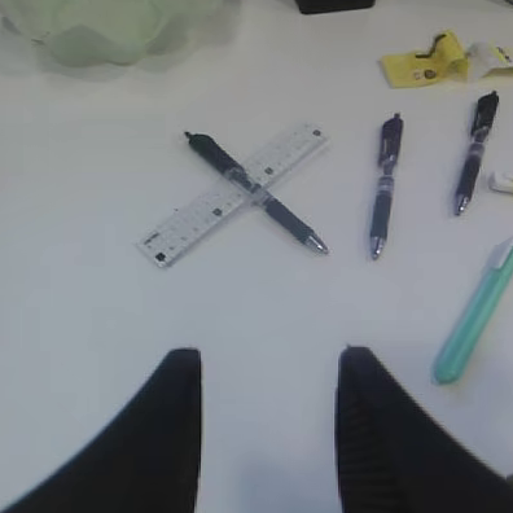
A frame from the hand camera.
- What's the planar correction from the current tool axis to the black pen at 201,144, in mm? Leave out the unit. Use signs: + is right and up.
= -47, -40
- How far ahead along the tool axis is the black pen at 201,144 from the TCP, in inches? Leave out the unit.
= 14.2
